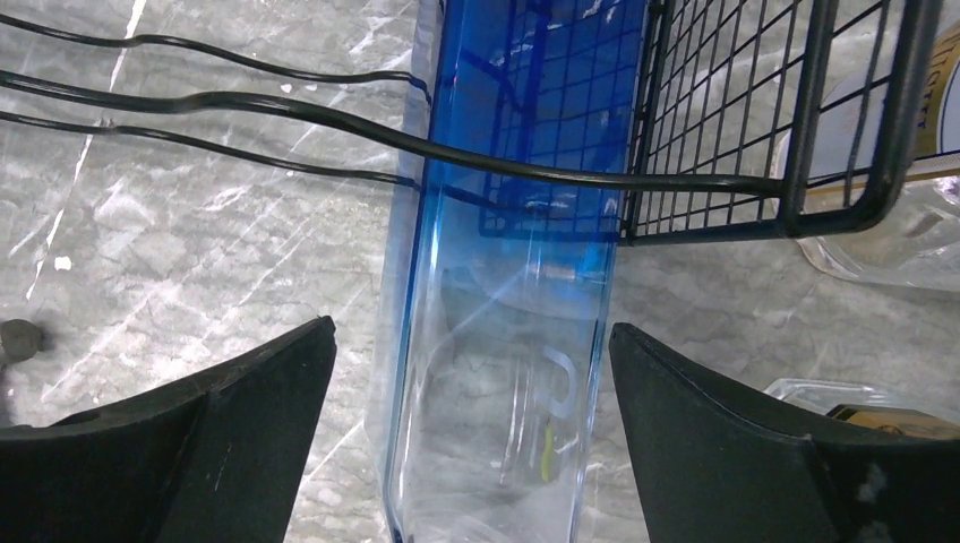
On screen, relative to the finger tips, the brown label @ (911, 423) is lower.
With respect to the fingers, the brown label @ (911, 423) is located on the right.
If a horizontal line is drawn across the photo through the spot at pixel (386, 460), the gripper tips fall above it.
